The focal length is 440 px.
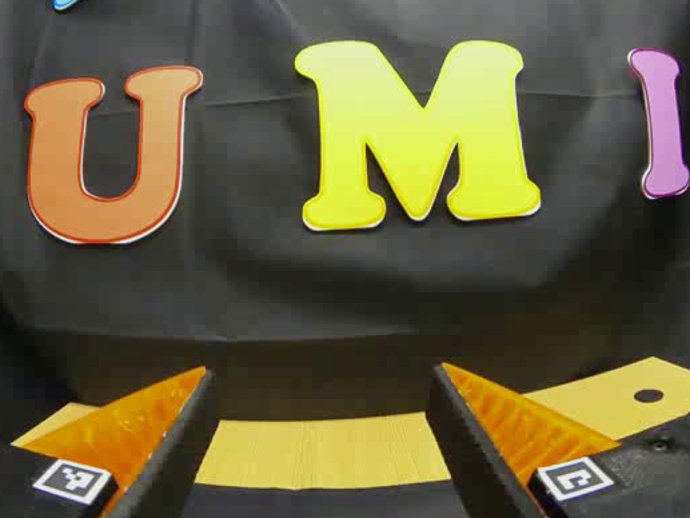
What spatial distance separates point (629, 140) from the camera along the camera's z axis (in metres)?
0.554

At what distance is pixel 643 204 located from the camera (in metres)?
0.587

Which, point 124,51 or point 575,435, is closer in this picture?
point 575,435

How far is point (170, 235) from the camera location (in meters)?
0.515

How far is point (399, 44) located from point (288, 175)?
9.87 inches

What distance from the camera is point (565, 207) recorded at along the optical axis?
0.562 meters

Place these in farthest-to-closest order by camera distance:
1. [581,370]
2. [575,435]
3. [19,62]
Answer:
1. [581,370]
2. [19,62]
3. [575,435]

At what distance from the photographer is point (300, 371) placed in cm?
56.9

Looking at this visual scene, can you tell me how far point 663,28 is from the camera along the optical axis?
0.521 metres

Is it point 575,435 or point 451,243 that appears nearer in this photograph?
point 575,435

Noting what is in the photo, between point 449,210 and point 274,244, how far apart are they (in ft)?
0.755

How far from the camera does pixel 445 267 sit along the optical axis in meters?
0.555

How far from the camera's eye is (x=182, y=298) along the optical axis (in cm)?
52.4

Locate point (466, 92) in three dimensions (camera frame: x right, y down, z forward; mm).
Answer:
(167, -250, 519)

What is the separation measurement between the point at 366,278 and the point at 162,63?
436 mm

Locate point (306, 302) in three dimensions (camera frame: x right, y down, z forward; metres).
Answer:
(-0.049, 0.064, 0.545)

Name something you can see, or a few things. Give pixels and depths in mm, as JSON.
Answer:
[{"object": "black cloth wall", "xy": [334, 277], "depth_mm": 534}, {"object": "wooden table", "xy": [307, 451], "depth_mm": 554}]

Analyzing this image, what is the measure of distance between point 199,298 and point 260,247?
0.365ft
